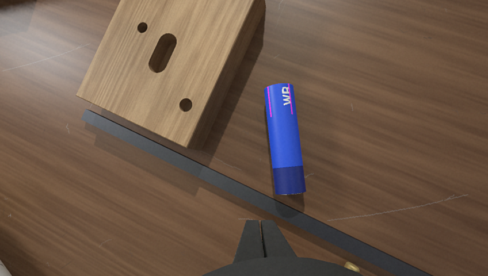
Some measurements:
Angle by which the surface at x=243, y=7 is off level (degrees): 0
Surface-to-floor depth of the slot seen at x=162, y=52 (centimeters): 1.3
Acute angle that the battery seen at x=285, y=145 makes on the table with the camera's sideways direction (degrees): 84
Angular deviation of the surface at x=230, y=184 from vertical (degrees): 90
